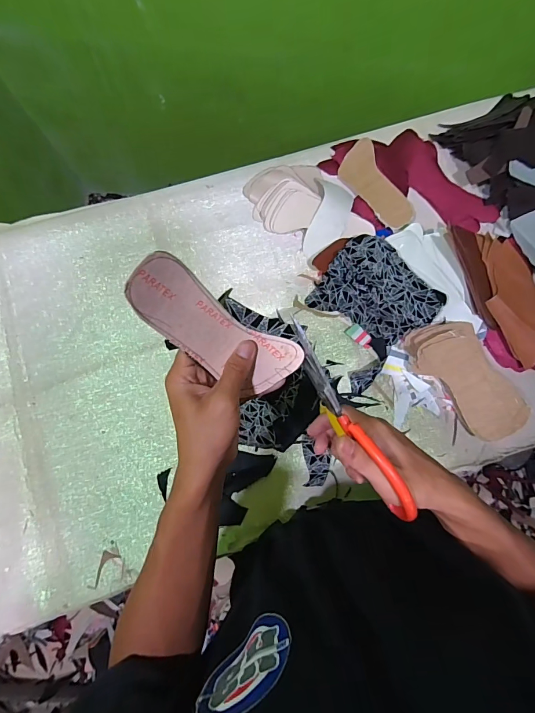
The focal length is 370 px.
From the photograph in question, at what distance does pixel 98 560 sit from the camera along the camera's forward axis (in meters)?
0.546

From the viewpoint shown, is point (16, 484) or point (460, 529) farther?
point (16, 484)

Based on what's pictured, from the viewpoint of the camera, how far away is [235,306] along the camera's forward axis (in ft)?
1.059

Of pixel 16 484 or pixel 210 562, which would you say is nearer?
pixel 210 562

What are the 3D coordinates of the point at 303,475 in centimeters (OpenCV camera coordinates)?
(5.4, 17.9, 56.6)

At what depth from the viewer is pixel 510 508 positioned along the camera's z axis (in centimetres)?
119.9

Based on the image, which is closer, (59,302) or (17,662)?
(59,302)

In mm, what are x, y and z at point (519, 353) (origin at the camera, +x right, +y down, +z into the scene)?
(385, -6, 565)

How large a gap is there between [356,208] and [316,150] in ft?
0.467

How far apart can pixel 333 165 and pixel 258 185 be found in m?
0.141

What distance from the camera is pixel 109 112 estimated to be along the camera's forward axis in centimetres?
100.6

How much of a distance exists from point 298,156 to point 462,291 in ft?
1.215

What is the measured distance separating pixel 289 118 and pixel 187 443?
3.235 feet

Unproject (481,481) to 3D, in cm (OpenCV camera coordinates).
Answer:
(69.7, 40.6, 121.9)

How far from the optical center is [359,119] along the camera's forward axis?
3.065 ft

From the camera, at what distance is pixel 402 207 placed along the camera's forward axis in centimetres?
60.2

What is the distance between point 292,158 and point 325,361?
0.375 meters

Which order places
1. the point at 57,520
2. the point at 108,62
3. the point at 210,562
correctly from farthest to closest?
the point at 108,62 → the point at 57,520 → the point at 210,562

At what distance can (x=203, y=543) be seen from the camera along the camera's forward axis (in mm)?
328

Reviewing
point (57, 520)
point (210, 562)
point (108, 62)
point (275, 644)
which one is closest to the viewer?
point (275, 644)

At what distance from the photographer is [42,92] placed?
0.943m

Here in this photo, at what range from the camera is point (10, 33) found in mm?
808

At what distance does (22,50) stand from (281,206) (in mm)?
778
